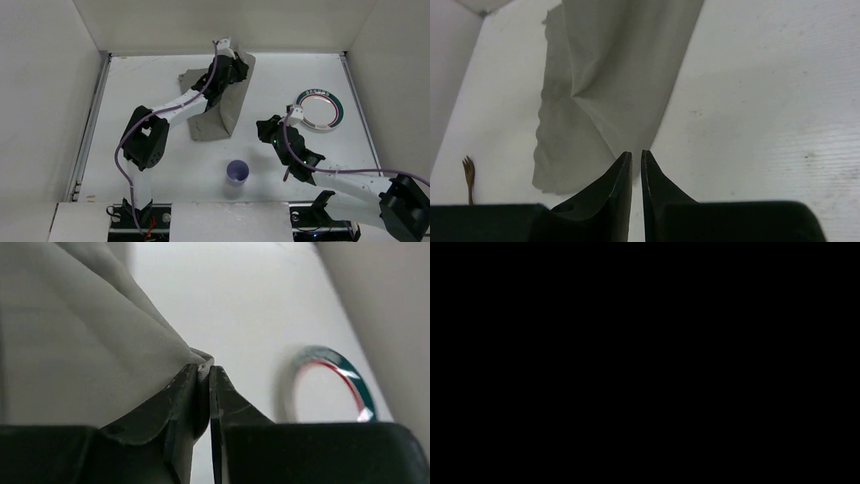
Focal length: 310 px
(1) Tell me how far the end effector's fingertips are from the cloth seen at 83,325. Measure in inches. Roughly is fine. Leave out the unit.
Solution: 9
